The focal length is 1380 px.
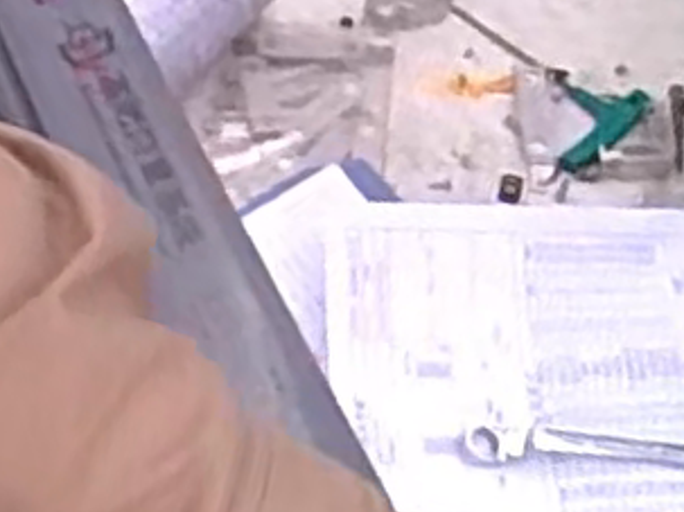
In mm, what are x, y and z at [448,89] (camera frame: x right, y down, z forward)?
(67, -108, 903)

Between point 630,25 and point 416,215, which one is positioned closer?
point 416,215

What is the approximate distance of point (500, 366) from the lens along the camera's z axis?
0.766m

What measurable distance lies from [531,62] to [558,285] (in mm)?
189

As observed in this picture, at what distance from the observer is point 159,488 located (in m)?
0.327

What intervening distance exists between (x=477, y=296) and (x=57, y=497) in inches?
18.83

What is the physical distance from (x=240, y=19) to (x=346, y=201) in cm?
16.6

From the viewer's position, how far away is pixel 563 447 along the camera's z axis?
0.750m

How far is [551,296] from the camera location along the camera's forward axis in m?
0.789

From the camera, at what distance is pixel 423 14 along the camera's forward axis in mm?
933

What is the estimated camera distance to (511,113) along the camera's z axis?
0.894 metres

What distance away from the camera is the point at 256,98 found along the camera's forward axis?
2.916 ft

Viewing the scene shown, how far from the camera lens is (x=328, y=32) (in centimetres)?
92.6

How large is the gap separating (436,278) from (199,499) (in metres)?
0.456

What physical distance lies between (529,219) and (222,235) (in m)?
0.333

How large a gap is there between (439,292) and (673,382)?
0.130 metres

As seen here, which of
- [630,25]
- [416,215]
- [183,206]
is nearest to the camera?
[183,206]

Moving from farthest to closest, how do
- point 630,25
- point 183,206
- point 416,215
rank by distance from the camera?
point 630,25 → point 416,215 → point 183,206

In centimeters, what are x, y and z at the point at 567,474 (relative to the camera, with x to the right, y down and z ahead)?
(11.4, 11.2, 74.0)

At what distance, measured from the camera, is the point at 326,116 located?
880mm

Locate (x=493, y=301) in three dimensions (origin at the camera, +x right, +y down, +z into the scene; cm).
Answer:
(8.1, 2.4, 77.9)

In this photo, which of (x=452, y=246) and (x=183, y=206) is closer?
(x=183, y=206)

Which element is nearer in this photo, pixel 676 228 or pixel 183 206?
pixel 183 206
